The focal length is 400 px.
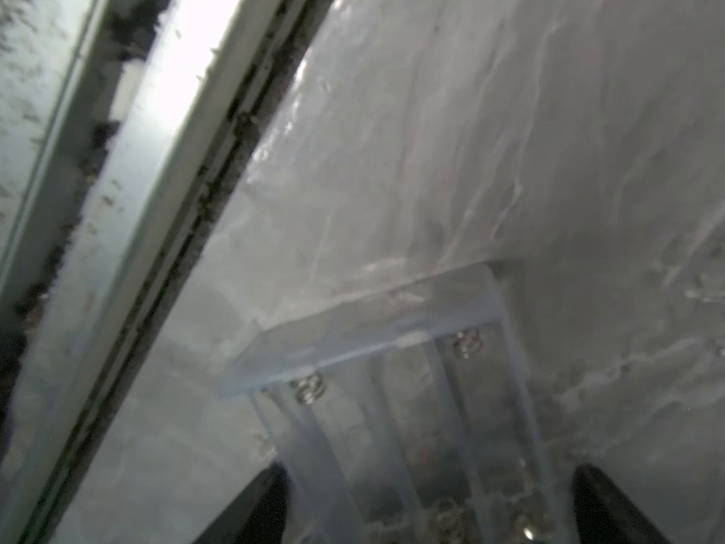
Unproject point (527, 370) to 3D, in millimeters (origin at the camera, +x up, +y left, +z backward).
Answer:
(-20, -36, -83)

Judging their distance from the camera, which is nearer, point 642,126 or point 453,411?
point 642,126

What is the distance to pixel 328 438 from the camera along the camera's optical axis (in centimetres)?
9.2

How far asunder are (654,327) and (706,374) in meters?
0.02

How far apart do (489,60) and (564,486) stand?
90 millimetres

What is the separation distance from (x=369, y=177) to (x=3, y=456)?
0.10 meters

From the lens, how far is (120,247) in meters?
0.08

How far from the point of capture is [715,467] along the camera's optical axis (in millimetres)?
85

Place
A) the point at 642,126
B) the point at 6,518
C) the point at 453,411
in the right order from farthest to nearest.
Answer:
the point at 6,518 → the point at 453,411 → the point at 642,126

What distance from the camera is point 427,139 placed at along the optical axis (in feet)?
0.24

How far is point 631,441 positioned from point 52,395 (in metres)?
0.13

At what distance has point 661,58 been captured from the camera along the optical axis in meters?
0.06

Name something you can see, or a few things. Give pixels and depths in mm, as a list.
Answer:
- battery box [386, 385]: 87 mm

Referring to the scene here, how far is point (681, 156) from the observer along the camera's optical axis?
6.6 centimetres

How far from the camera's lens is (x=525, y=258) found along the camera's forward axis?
76mm

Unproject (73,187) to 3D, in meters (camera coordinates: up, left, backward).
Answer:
(0.015, 0.055, -0.086)

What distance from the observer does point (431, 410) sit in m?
0.09

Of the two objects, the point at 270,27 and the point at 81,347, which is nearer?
the point at 270,27
